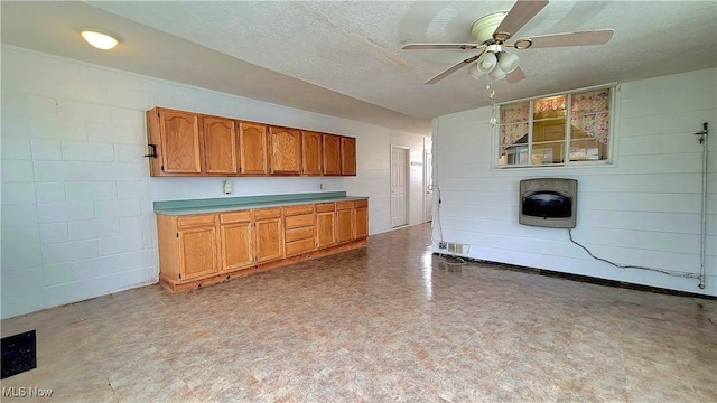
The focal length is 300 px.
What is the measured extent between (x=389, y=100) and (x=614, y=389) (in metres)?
3.60

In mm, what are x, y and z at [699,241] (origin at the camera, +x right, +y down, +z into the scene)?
(3662, 427, 3170)

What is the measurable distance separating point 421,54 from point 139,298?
3888mm

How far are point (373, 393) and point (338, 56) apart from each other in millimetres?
2649

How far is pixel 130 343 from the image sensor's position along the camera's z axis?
94.4 inches

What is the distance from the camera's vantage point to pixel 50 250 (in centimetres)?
306

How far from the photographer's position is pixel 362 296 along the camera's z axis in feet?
10.9

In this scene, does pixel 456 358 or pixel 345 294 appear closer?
pixel 456 358

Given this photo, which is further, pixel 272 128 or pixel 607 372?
pixel 272 128

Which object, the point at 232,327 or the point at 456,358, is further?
the point at 232,327

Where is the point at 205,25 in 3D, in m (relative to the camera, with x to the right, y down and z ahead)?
(-1.09, -1.25, 2.10)

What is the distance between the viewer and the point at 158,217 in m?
3.70

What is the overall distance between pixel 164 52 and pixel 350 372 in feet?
10.9

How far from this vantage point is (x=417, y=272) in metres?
4.15

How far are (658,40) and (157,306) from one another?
17.1 feet

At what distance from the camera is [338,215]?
17.3ft

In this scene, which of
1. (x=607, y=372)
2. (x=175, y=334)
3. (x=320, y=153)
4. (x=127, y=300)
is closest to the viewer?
(x=607, y=372)

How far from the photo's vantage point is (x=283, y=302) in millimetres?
3160

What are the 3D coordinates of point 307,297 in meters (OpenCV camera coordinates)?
(-0.57, 1.07, 3.31)

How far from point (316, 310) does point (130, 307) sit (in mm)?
1950

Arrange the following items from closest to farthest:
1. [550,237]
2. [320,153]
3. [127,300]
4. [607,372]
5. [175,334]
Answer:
1. [607,372]
2. [175,334]
3. [127,300]
4. [550,237]
5. [320,153]

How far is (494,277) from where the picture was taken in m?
3.96

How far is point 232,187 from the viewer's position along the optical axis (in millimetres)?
4473
